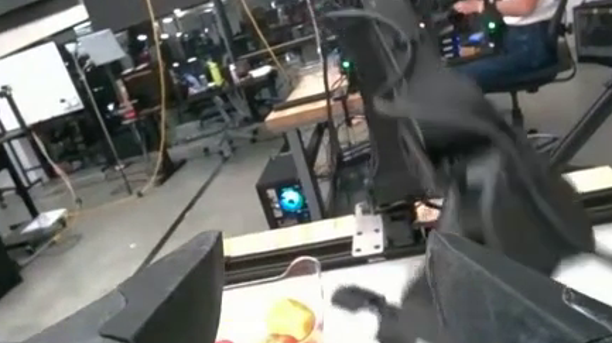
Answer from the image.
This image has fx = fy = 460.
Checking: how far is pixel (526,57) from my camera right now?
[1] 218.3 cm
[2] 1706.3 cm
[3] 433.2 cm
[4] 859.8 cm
1
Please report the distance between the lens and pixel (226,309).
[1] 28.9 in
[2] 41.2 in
1
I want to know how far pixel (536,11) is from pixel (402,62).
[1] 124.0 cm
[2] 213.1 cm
2
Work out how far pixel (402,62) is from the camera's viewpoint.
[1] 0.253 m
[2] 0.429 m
2
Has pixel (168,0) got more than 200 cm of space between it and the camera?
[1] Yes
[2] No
1
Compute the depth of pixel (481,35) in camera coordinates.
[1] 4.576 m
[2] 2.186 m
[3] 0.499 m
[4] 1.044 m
2
